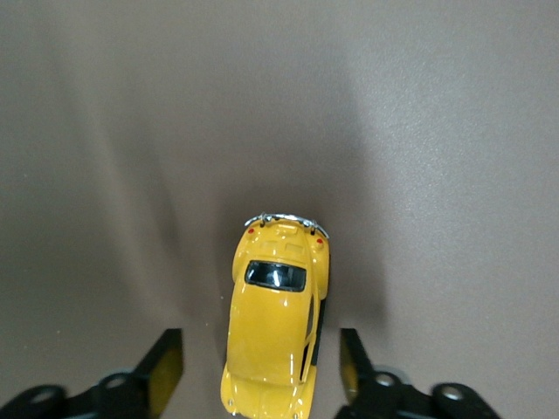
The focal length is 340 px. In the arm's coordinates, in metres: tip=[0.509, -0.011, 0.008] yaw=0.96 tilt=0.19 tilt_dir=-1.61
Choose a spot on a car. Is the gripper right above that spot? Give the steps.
Car: at (275, 314)
Going straight down, the gripper lands at: (260, 341)
Offset right in the picture ≈ 0.011 m
Offset up in the picture ≈ 0.023 m
Picture right, in the arm's axes = (cos(yaw), sin(yaw)) = (cos(0.96), sin(0.96)) = (0.574, 0.819)
Picture up, in the arm's axes = (-sin(yaw), cos(yaw)) = (-0.819, 0.574)
Move = offset right × picture right + offset up × picture up = 0.011 × (0.574, 0.819) + 0.023 × (-0.819, 0.574) = (-0.013, 0.022) m
New position = tip + move = (0.509, -0.011) + (-0.013, 0.022) = (0.496, 0.011) m
Length of the move = √((-0.013)² + 0.022²) = 0.026 m
Lined up (within 0.02 m)? 0.026 ≥ 0.02, so no
